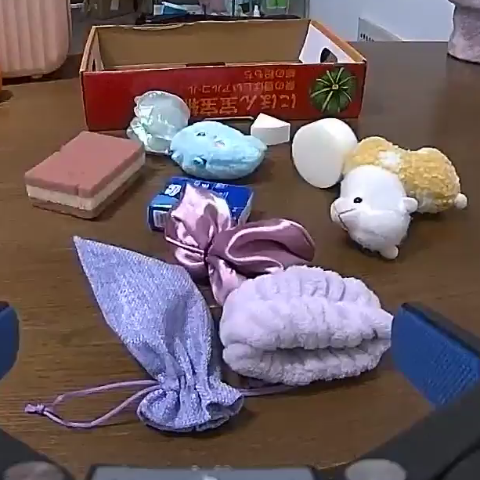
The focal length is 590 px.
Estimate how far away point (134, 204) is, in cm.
51.7
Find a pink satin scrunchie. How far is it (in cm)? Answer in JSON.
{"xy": [220, 252], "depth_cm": 38.3}
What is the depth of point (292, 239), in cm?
37.6
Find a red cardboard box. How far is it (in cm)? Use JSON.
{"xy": [229, 68], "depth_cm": 64.5}
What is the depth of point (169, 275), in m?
0.352
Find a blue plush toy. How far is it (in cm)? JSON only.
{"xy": [207, 149], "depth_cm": 54.0}
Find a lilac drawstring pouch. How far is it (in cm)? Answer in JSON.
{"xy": [151, 301], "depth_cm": 32.5}
